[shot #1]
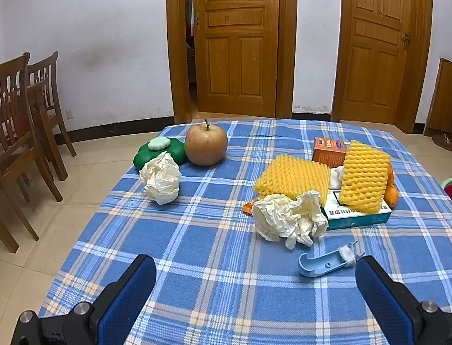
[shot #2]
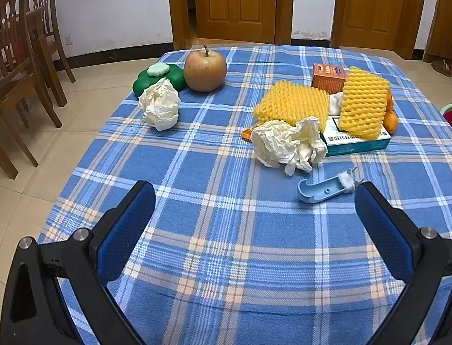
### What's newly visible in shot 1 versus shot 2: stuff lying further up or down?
Up

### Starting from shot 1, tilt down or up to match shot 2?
Down

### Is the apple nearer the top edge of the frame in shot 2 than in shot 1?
Yes

